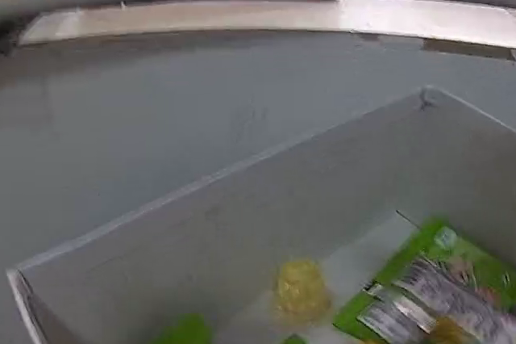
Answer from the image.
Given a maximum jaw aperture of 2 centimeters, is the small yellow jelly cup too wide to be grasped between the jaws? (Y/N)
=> Y
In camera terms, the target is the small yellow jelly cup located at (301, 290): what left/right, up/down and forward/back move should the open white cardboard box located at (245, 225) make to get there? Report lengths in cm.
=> right: 2.9; down: 4.1; forward: 4.6
